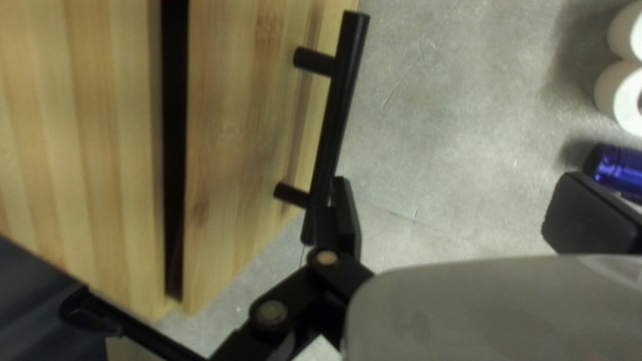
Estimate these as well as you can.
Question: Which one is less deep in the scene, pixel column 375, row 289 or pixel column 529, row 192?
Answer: pixel column 375, row 289

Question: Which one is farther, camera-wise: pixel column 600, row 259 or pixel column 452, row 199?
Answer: pixel column 452, row 199

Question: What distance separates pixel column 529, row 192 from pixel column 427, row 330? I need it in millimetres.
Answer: 210

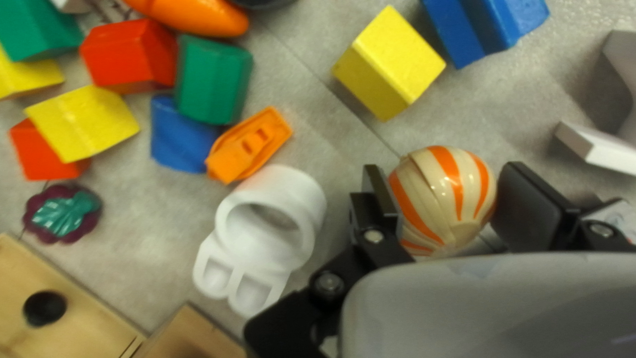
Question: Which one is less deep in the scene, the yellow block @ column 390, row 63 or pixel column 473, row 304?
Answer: pixel column 473, row 304

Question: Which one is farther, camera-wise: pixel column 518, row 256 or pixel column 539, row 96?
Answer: pixel column 539, row 96

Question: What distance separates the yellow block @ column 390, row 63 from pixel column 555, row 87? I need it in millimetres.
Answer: 89

